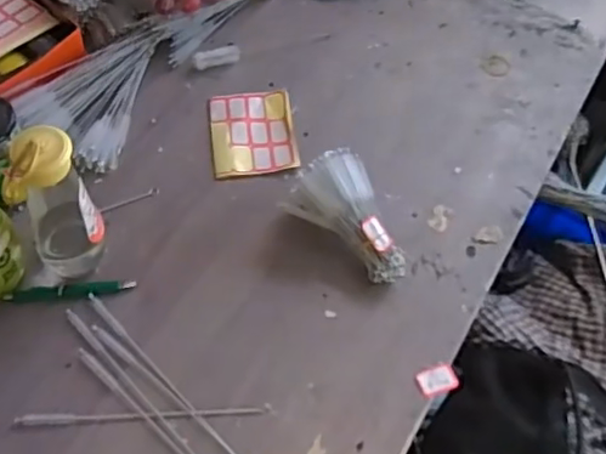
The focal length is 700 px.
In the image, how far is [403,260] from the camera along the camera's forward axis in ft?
2.45

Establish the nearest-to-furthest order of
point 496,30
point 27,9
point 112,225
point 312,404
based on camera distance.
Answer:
point 312,404
point 112,225
point 27,9
point 496,30

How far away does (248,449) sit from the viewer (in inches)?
26.10

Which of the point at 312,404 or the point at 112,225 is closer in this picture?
the point at 312,404

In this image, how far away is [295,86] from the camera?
877 millimetres

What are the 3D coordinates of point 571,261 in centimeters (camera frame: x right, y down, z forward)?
(33.9, 3.8, 96.5)

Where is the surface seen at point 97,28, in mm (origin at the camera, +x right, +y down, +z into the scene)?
(-271, -261, 871)

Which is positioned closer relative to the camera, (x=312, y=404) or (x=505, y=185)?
(x=312, y=404)

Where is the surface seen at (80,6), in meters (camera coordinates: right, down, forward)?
(-0.287, -0.283, 0.845)

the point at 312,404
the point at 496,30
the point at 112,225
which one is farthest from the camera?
the point at 496,30

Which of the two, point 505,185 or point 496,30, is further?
point 496,30

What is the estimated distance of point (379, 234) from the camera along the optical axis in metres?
0.74

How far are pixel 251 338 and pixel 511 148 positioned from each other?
381 mm

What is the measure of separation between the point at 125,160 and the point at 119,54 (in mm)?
162

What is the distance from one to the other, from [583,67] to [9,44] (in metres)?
0.74

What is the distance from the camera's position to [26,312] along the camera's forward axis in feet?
2.32

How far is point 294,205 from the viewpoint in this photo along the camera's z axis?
2.547ft

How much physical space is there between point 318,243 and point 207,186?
144 mm

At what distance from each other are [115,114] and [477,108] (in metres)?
0.44

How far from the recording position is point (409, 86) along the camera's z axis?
888mm

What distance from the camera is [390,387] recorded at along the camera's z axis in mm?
701

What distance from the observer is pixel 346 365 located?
0.71 m

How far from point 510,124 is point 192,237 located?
0.41 m
